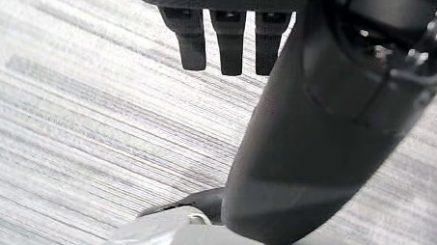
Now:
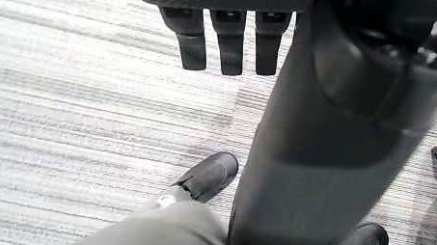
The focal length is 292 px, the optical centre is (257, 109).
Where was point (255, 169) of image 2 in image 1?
on the gripper
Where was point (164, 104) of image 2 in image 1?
[182, 126]
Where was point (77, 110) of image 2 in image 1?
[96, 117]
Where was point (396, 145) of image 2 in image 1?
on the gripper
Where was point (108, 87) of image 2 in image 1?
[131, 99]
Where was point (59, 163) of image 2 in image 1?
[66, 167]
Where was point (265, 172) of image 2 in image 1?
on the gripper
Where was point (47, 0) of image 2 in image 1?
[91, 5]
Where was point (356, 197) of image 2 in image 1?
on the gripper
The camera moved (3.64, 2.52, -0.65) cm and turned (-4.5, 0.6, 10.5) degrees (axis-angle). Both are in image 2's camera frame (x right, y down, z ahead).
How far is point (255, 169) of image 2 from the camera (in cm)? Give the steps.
In image 1: it moves with the camera, so can't triangulate
Estimated depth ≈ 9.1 cm
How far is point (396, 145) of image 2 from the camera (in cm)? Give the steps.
In image 1: it moves with the camera, so can't triangulate
Estimated depth ≈ 6.8 cm
